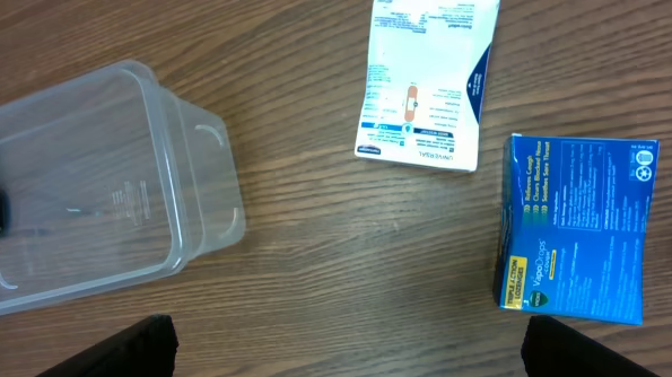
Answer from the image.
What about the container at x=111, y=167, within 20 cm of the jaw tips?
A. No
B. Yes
A
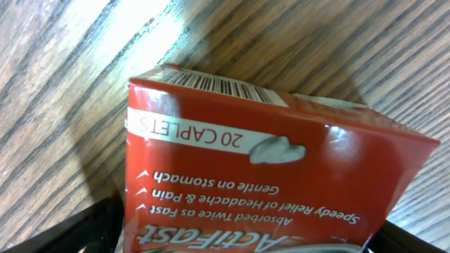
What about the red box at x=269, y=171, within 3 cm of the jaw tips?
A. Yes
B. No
B
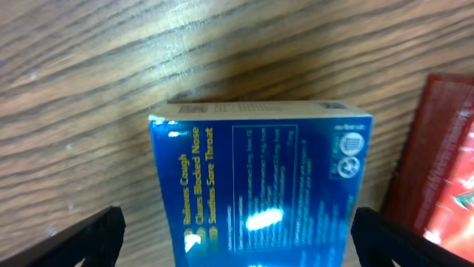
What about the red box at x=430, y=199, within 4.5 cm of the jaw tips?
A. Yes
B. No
B
